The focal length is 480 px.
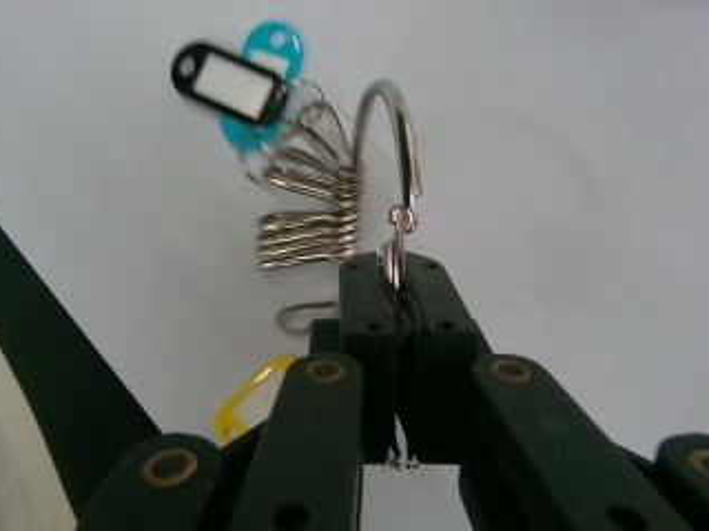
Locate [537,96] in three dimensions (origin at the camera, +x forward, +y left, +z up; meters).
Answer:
(0.172, -0.065, 0.061)

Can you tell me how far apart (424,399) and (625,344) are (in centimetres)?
13.1

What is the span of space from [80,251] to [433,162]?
145 millimetres

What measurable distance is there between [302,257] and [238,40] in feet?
0.279

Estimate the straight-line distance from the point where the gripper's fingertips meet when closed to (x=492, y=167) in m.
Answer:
0.088

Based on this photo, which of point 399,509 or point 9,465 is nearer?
point 399,509

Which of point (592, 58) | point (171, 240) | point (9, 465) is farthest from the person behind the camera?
point (9, 465)

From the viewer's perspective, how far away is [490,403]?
0.219 feet

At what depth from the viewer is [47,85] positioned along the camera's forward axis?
0.617 ft

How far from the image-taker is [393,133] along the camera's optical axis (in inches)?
7.00

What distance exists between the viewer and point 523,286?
0.180 meters

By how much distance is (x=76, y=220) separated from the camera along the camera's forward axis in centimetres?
19.3

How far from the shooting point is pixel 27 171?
0.632 feet

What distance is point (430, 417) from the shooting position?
8.3 centimetres

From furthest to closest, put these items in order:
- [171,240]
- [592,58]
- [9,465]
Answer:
[9,465], [171,240], [592,58]

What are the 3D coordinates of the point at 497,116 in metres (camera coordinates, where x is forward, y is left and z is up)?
(0.174, -0.052, 0.054)

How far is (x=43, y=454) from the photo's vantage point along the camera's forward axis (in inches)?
8.91

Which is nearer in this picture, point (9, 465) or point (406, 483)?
point (406, 483)

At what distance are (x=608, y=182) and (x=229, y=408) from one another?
0.168m

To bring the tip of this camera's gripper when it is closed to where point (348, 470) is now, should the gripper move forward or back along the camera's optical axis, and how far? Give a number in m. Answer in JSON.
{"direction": "back", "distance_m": 0.060}

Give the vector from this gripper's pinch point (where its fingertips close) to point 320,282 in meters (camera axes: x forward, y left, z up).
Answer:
(0.073, 0.020, 0.000)

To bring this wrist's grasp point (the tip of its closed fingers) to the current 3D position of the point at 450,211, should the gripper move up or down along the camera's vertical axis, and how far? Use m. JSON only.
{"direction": "up", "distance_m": 0.027}

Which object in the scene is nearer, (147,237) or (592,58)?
(592,58)

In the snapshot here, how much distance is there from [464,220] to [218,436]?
0.131 metres

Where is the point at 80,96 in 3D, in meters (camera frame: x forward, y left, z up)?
(0.187, 0.108, 0.067)

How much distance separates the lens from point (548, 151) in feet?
0.571

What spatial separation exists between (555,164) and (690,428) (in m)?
0.111
